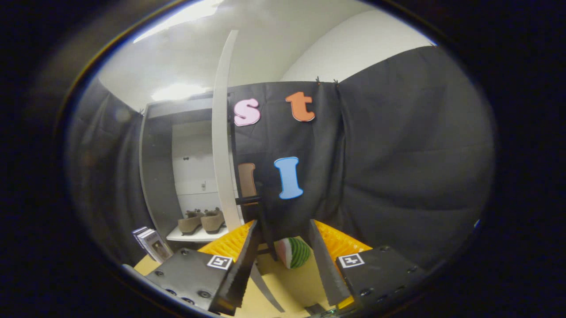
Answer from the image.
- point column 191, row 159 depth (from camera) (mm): 653
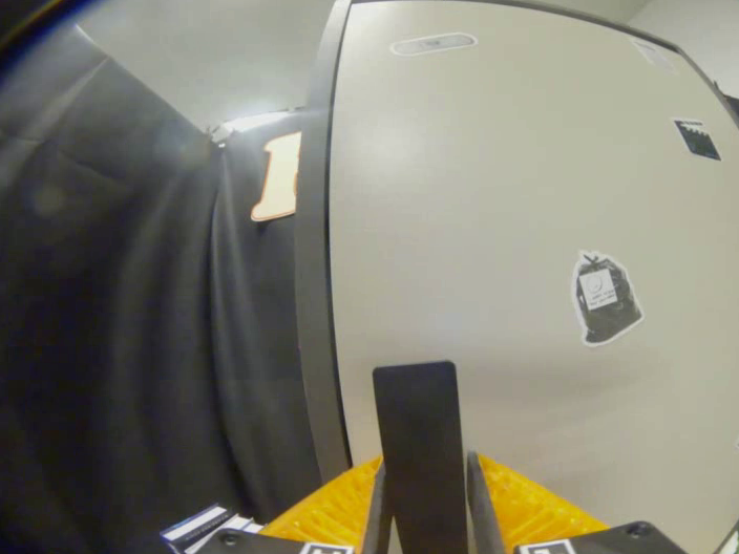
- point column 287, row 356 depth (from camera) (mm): 753
